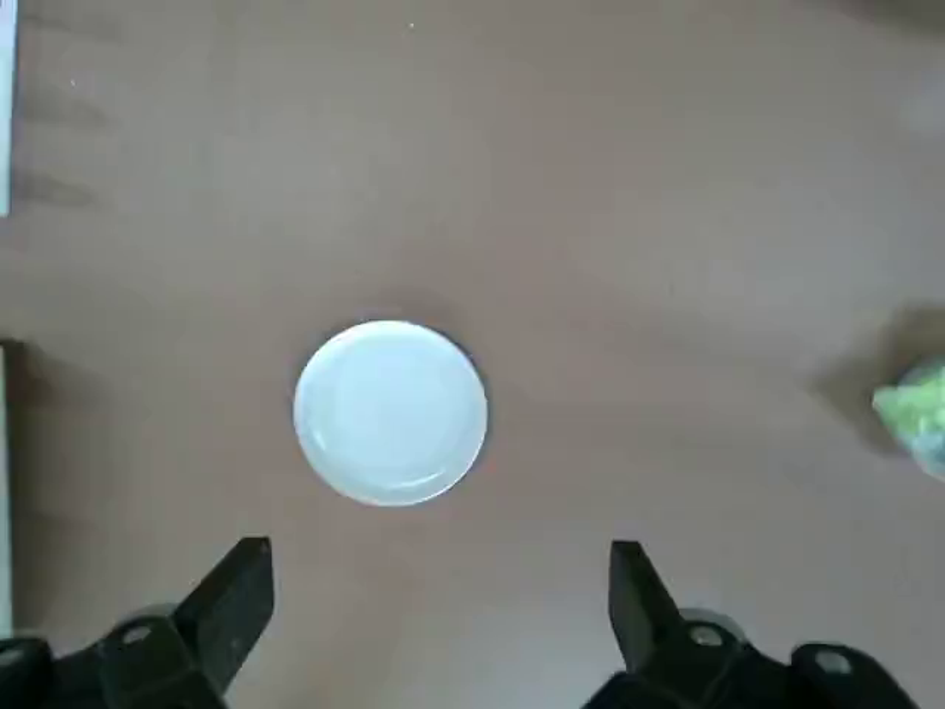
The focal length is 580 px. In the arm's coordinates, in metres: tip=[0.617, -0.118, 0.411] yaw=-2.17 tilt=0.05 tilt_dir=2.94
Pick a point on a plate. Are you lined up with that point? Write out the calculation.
Plate: pixel (392, 414)
Going straight down, the gripper lands at: (464, 341)
Gap right in the picture ≈ -0.073 m
Gap up in the picture ≈ -0.070 m
Picture right, in the arm's axes = (cos(yaw), sin(yaw)) = (cos(-2.17), sin(-2.17)) = (-0.564, -0.826)
Picture up, in the arm's axes = (-sin(yaw), cos(yaw)) = (0.826, -0.564)
Move = gap right · picture right + gap up · picture up = -0.073 · (-0.564, -0.826) + (-0.070) · (0.826, -0.564) = (-0.017, 0.100) m
Target = tip + move = (0.617, -0.118) + (-0.017, 0.100) = (0.600, -0.018) m
Distance to move = √((-0.017)² + 0.100²) = 0.101 m
Lined up (within 0.02 m)? 0.101 ≥ 0.02, so no
